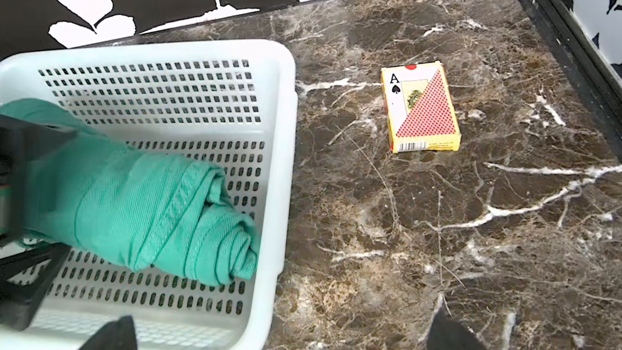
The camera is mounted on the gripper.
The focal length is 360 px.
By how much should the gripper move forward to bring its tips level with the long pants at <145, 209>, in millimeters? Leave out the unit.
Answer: 145
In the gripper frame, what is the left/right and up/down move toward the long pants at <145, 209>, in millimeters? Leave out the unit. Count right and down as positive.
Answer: (-96, 79)
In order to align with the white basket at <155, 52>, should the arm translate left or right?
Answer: left
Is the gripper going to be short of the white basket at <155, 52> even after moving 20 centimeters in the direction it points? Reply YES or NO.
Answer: YES.
